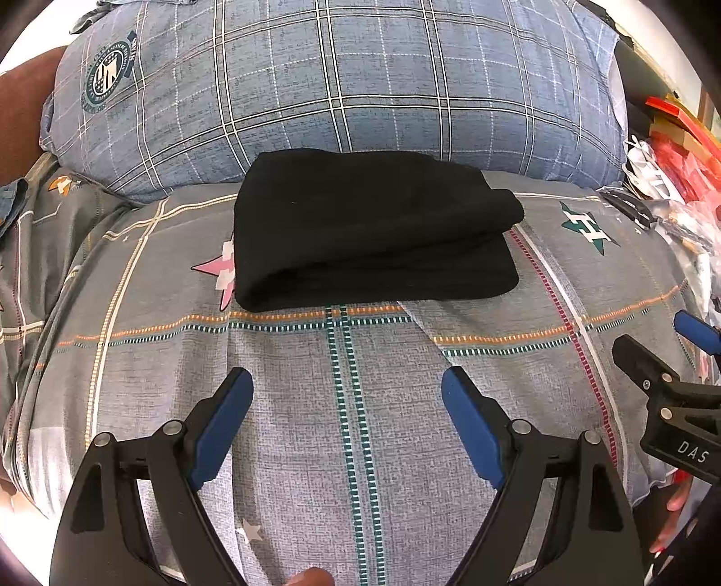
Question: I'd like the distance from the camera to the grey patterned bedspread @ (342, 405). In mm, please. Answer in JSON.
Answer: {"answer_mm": 147}

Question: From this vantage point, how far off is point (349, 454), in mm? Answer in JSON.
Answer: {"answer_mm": 131}

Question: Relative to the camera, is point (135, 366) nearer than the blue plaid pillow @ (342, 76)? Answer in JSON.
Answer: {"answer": true}

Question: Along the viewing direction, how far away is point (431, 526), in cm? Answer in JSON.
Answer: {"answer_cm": 10.2}

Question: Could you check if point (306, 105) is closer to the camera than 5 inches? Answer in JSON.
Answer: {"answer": false}

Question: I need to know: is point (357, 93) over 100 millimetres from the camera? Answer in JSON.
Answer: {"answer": true}

